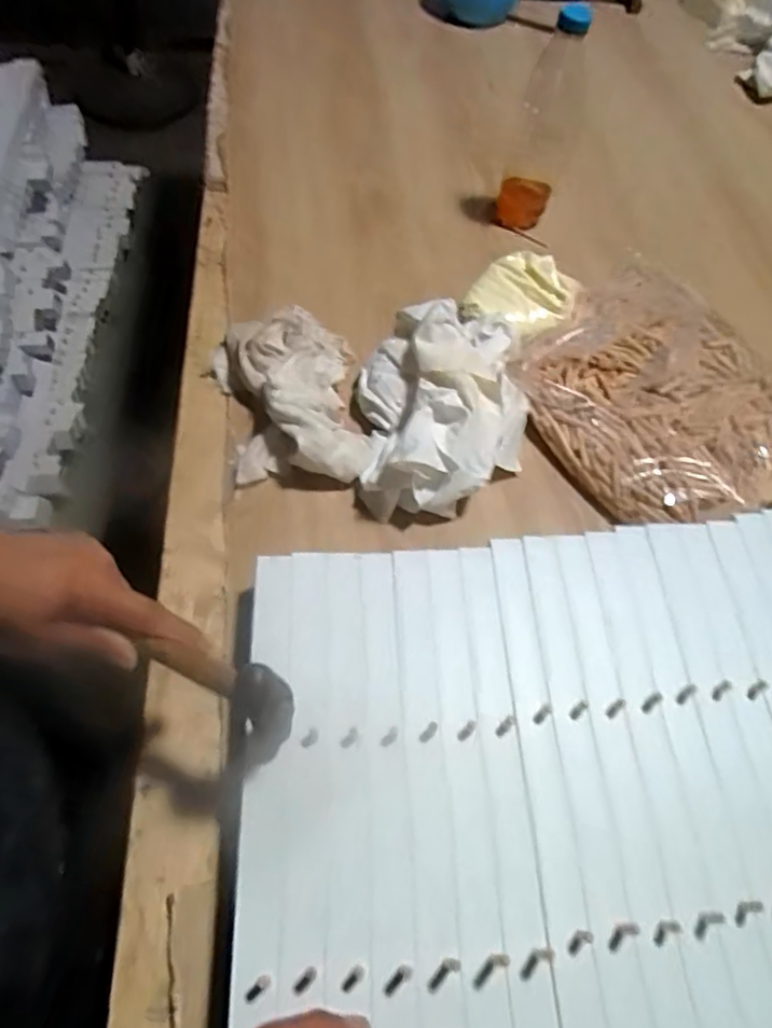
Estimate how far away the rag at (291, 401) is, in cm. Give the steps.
Endpoints: (299, 306), (336, 481)
Physical size ≈ 16.5 cm
Size in the image = √((336 − 299)² + (481 − 306)²) = 179 px
Focal length ≈ 680 px
Depth = focal length × physical size ÷ size in the image = 680 × 16.5 ÷ 179 = 62.7 cm
